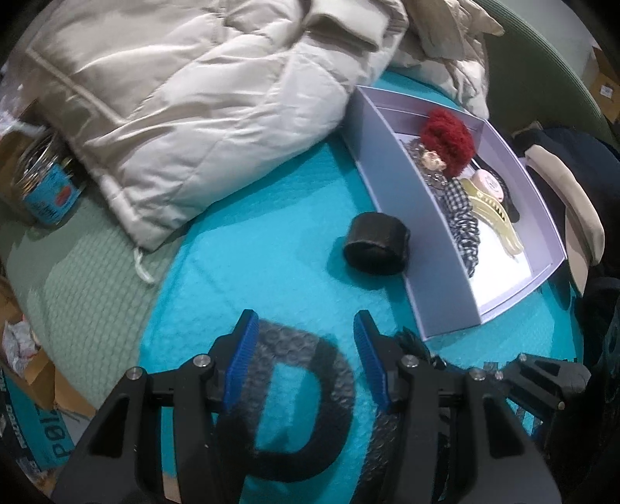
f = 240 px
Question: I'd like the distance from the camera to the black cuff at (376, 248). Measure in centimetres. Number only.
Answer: 13.8

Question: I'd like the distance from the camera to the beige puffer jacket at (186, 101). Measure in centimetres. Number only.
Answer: 12.1

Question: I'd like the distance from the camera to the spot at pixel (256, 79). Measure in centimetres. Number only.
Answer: 13.6

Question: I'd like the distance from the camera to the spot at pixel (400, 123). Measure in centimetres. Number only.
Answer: 23.7

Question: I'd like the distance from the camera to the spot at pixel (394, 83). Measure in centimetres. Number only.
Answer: 25.6

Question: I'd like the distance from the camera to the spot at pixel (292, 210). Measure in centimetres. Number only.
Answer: 18.2

